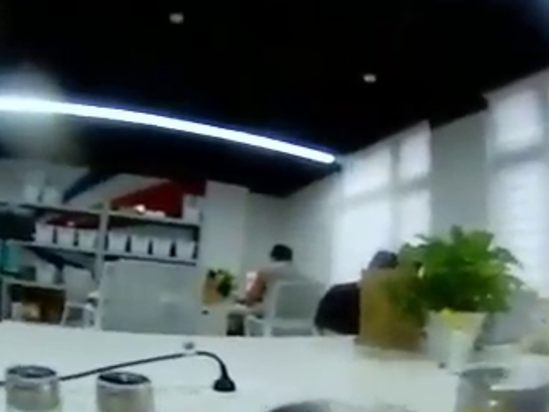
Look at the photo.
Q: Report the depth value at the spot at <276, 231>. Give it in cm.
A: 573.8 centimetres.
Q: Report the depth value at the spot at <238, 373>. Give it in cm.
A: 62.0 centimetres.
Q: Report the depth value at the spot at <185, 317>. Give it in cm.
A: 147.6 centimetres.
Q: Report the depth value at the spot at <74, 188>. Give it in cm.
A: 478.1 centimetres.
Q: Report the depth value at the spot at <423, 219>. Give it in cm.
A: 317.7 centimetres.
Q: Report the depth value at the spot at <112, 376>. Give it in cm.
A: 22.8 centimetres.
